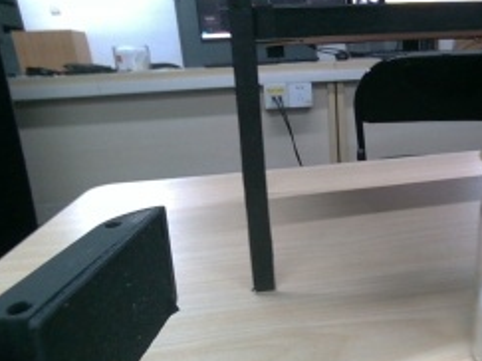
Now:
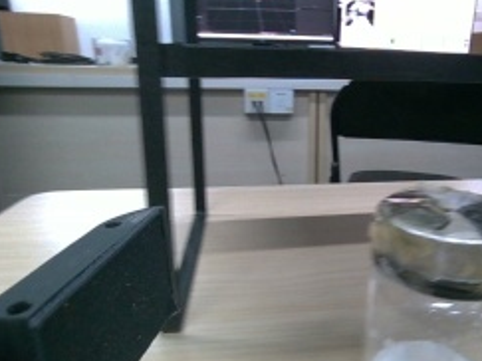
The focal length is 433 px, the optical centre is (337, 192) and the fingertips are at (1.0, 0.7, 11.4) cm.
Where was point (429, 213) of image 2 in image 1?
out of view
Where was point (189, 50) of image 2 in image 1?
[276, 11]
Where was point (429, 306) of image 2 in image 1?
out of view
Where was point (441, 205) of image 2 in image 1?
out of view
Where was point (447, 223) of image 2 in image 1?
out of view
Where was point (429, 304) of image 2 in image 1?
out of view
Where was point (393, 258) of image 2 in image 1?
out of view
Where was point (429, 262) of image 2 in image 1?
out of view
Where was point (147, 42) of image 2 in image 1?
[242, 6]
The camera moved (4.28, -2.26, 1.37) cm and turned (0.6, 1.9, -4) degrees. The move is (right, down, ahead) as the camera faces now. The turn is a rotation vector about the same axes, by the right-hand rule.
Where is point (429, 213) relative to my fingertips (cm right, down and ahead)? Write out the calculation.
Same point in image 1: out of view, so can't triangulate
Depth by eye ≈ 14.9 cm
Right of the camera = (x − centre x) × depth ÷ focal length = (429 − 337) × 14.9 ÷ 433 = 3.2 cm
Down from the camera = (y − centre y) × depth ÷ focal length = (213 − 192) × 14.9 ÷ 433 = 0.7 cm
From the fingertips = (right, down, depth) − fingertips = (3.2, 0.7, 14.9) − (1.0, 0.7, 11.4) = (2.2, 0.0, 3.5) cm
Is that point where the fingertips would close? no
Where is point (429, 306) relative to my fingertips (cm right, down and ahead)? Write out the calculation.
Same point in image 1: out of view, so can't triangulate
Depth by eye ≈ 13.9 cm
Right of the camera = (x − centre x) × depth ÷ focal length = (429 − 337) × 13.9 ÷ 433 = 3.0 cm
Down from the camera = (y − centre y) × depth ÷ focal length = (306 − 192) × 13.9 ÷ 433 = 3.7 cm
From the fingertips = (right, down, depth) − fingertips = (3.0, 3.7, 13.9) − (1.0, 0.7, 11.4) = (2.0, 3.0, 2.5) cm
Is that point where the fingertips would close? no
